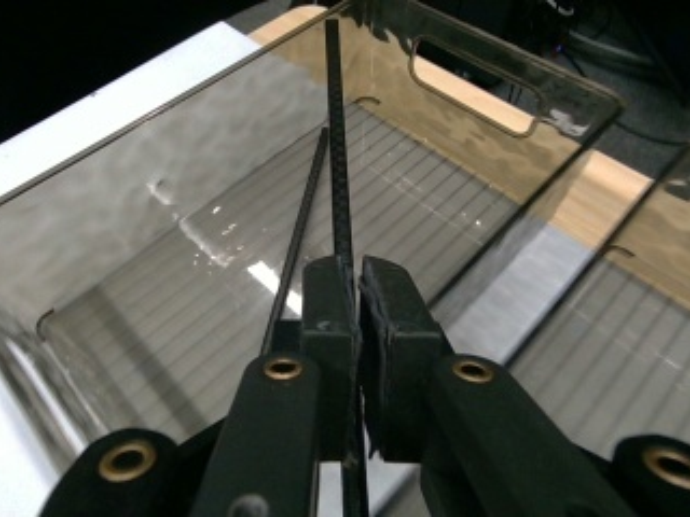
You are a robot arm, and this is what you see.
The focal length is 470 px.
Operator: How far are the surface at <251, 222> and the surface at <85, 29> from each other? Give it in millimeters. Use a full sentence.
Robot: In the real scene, the surface at <251, 222> and the surface at <85, 29> are separated by 375 millimeters, point to point.
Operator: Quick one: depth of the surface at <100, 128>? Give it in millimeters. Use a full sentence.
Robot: The surface at <100, 128> lies at roughly 309 millimeters from the camera.
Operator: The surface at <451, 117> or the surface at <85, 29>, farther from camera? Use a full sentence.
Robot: Given the surface at <451, 117> and the surface at <85, 29>, the farther one from the lens is the surface at <85, 29>.
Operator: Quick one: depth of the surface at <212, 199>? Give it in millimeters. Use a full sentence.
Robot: The surface at <212, 199> has a depth from the camera of 274 millimeters.
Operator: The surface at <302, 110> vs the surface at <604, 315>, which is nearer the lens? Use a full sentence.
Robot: Of the surface at <302, 110> and the surface at <604, 315>, the camera is closer to the surface at <604, 315>.
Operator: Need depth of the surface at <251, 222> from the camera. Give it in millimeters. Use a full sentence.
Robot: The depth of the surface at <251, 222> is 268 millimeters.
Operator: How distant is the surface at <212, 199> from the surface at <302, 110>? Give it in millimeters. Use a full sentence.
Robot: As the crow flies, the surface at <302, 110> to the surface at <212, 199> is 80 millimeters.
